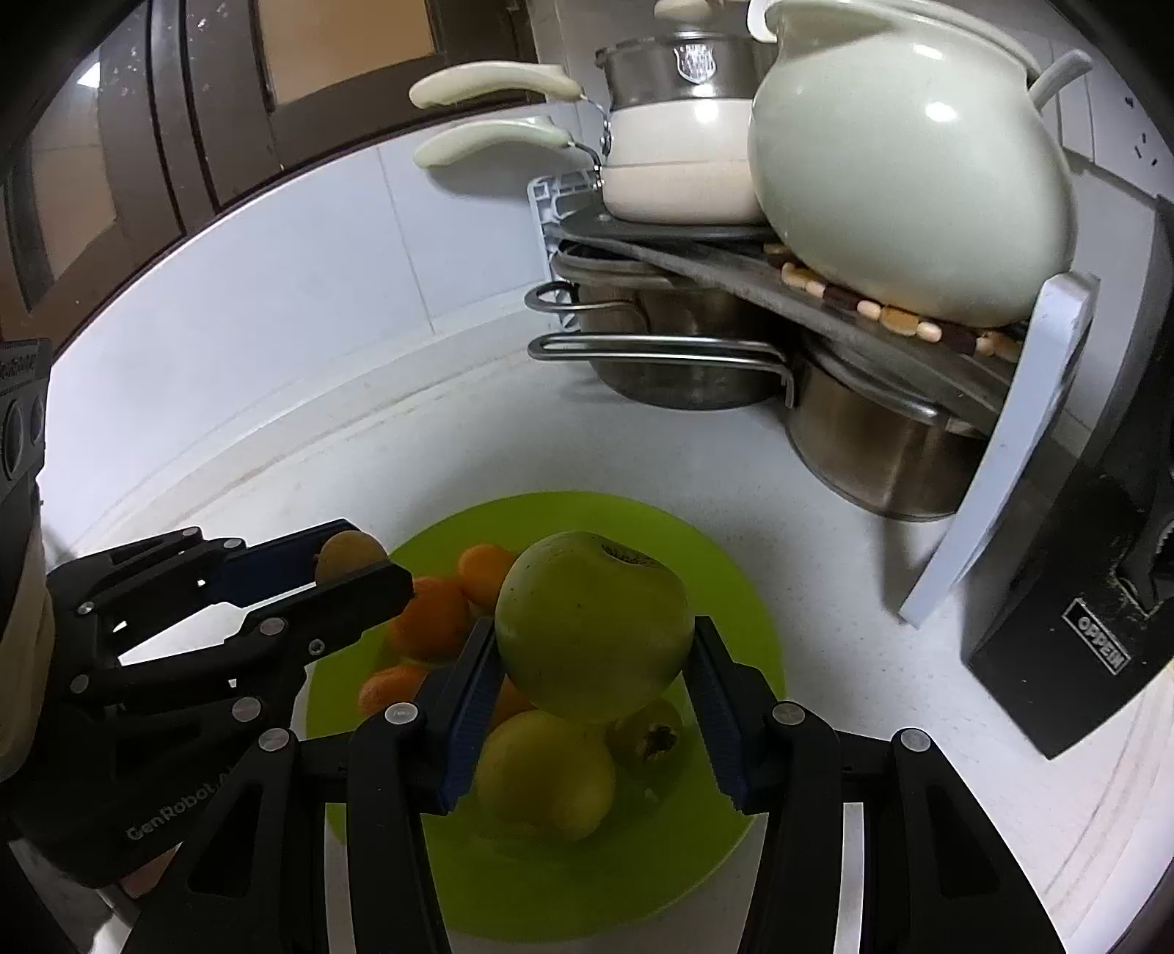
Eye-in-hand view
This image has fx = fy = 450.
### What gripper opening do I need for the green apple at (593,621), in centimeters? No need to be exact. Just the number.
5

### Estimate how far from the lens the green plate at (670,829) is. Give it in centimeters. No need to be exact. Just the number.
13

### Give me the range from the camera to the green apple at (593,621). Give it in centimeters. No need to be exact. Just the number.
9

